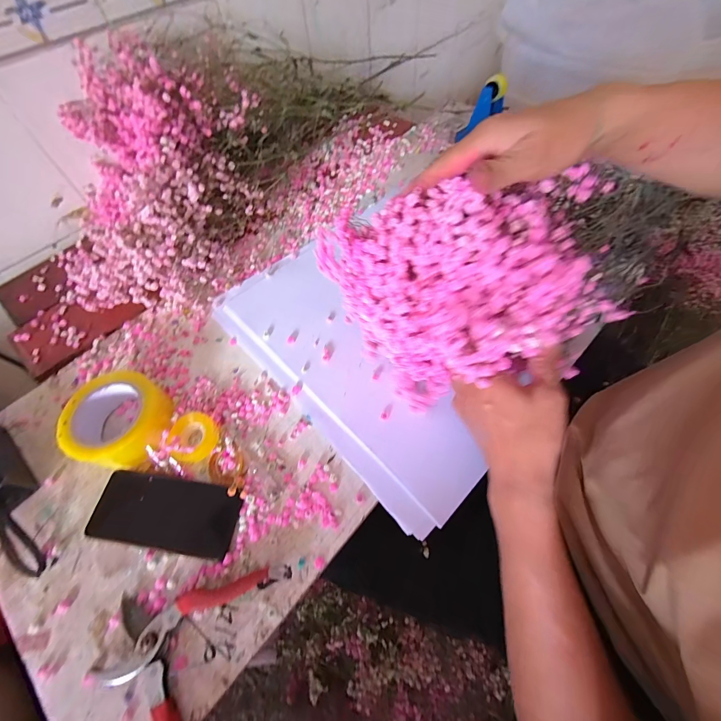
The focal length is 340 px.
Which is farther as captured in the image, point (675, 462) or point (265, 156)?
point (265, 156)

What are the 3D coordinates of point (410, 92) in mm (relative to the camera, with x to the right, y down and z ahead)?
(160, -866, 1091)

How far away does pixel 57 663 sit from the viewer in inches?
13.20

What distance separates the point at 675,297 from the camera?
1.149m

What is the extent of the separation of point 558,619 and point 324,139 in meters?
0.921

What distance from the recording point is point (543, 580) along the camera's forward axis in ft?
0.786

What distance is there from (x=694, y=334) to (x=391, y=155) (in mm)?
1136

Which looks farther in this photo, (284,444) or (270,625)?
(284,444)

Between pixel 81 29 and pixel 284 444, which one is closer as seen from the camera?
pixel 284 444

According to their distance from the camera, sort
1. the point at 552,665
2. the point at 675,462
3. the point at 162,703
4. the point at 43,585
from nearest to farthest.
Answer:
the point at 552,665, the point at 675,462, the point at 162,703, the point at 43,585

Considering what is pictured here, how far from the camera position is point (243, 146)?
61.1 cm

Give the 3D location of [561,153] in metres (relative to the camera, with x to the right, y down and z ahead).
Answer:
(0.155, -0.159, 0.260)

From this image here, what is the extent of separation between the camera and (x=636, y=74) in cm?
89.5

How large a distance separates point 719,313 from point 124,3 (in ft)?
5.680

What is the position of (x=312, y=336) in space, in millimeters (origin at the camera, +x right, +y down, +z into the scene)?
(-72, -36, 504)

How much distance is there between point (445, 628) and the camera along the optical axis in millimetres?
435

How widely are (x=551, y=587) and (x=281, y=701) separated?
855 millimetres

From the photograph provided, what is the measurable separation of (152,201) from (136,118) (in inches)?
6.12

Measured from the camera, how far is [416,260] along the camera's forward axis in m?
0.307

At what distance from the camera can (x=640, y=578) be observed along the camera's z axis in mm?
244

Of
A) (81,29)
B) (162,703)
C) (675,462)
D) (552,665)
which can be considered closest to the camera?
(552,665)

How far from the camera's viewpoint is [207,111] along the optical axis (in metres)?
0.574

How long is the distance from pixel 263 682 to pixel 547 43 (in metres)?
1.761
